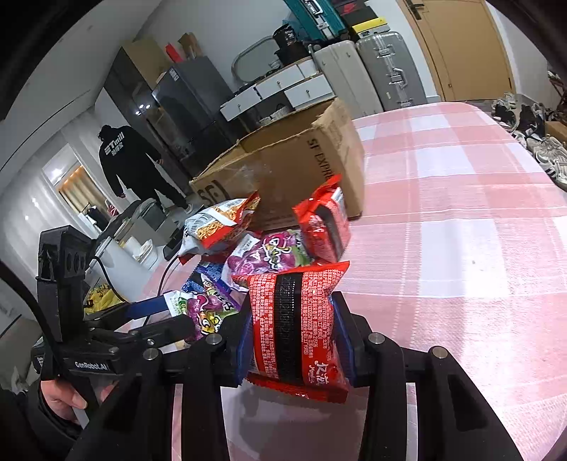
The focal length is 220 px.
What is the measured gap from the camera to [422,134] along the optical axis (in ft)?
0.910

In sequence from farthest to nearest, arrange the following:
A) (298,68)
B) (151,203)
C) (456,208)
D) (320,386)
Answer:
(151,203)
(298,68)
(456,208)
(320,386)

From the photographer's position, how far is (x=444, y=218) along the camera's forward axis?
0.165m

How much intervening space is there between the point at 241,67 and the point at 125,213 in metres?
1.791

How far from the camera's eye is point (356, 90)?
1212mm

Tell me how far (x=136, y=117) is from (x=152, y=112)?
0.375 m

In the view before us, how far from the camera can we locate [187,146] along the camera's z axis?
2.106 m

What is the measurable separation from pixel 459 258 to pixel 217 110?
2.253 m

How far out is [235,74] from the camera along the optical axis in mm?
1664

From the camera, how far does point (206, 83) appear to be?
158.3 cm

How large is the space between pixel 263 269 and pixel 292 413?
0.121m

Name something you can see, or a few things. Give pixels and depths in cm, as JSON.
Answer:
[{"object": "red snack pack", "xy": [297, 311], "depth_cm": 10.3}, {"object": "pink checked table", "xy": [460, 248], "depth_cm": 13.8}]

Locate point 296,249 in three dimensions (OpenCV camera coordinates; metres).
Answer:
(0.003, 0.003, 0.194)

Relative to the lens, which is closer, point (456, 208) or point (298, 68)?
point (456, 208)

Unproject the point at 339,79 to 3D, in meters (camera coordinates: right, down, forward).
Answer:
(0.324, -1.174, 1.183)

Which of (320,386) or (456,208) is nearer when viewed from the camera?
(320,386)

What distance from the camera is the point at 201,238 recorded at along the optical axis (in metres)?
0.188

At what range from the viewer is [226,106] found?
156.5 centimetres
